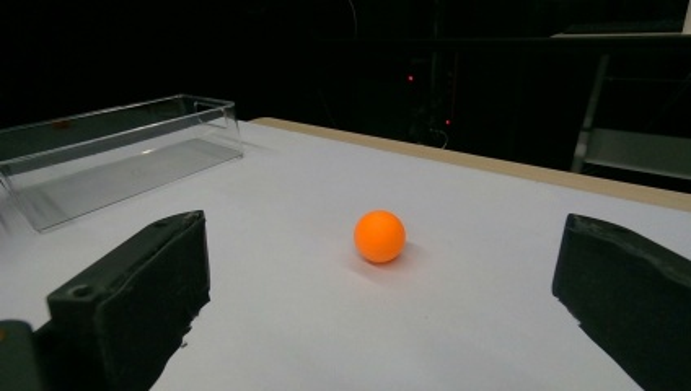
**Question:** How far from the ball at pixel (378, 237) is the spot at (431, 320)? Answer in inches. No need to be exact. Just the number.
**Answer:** 3

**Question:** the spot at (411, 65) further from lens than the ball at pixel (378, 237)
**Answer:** yes

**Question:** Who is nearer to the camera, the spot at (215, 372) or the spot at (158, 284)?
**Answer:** spot at (158, 284)

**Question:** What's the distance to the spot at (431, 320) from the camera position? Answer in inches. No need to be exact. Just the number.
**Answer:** 9

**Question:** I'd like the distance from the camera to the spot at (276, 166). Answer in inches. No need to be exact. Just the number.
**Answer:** 19

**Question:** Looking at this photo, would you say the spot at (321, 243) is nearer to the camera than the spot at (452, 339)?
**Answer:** no

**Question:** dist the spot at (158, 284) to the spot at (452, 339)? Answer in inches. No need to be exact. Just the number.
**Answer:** 7

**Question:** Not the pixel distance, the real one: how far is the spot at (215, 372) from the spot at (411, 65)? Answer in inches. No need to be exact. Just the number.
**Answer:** 61

